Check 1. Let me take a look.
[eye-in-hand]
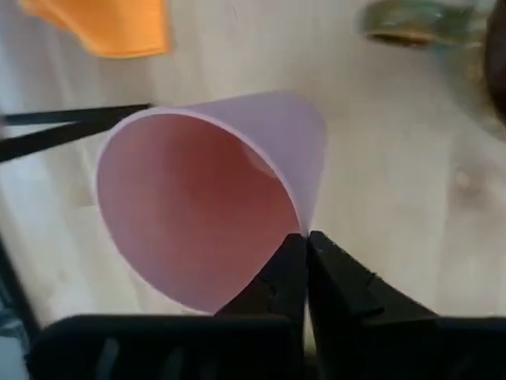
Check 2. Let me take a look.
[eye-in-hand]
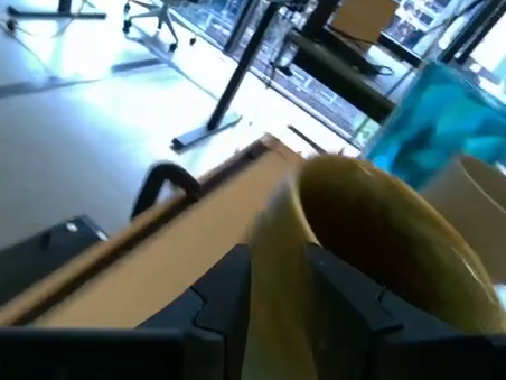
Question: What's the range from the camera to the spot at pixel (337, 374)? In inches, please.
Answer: 2.9 inches

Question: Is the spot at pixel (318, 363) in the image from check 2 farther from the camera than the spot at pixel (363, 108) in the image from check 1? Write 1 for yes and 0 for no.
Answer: 0

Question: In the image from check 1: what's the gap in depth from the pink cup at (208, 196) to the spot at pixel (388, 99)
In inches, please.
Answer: 3.0 inches

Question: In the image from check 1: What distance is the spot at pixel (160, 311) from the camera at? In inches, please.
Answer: 14.9 inches

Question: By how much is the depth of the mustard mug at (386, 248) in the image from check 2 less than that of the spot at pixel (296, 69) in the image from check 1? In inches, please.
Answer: 4.1 inches

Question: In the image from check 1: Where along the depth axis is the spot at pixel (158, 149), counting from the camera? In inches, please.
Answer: 5.7 inches

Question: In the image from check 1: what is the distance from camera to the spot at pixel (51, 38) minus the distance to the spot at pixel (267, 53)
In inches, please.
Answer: 1.6 inches

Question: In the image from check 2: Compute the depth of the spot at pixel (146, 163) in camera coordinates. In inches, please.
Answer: 71.8 inches

